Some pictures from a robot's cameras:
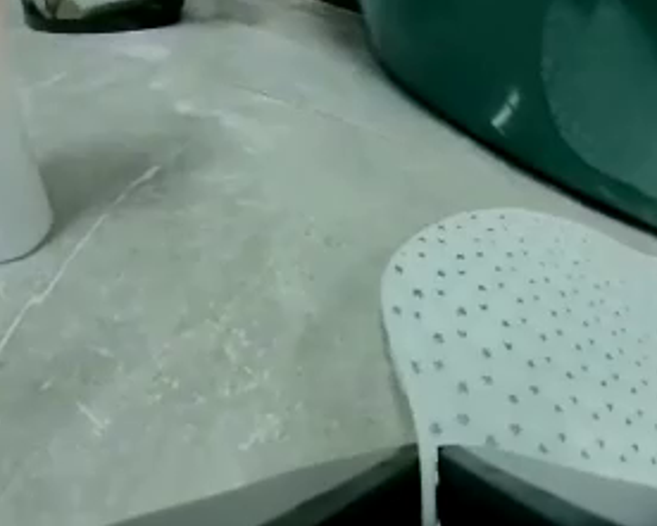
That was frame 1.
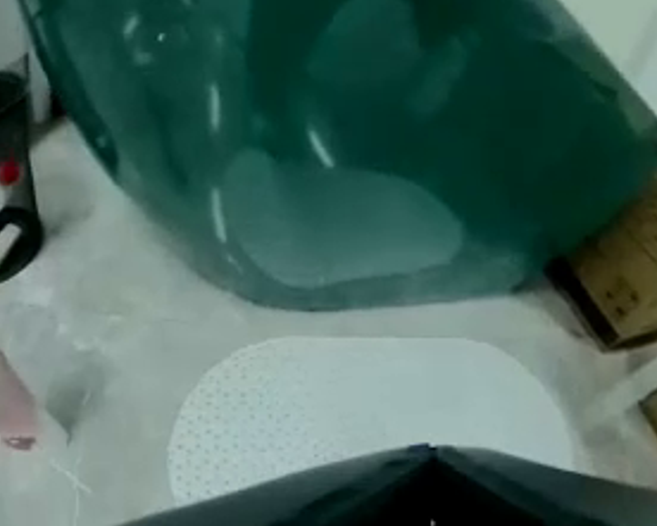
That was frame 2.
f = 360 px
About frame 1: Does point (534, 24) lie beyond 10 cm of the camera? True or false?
true
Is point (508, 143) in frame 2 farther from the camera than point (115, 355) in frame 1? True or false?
true
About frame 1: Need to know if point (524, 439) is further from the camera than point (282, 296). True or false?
false
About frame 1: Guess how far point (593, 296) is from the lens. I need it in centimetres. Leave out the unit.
16.7
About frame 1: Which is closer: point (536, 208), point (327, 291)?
point (327, 291)
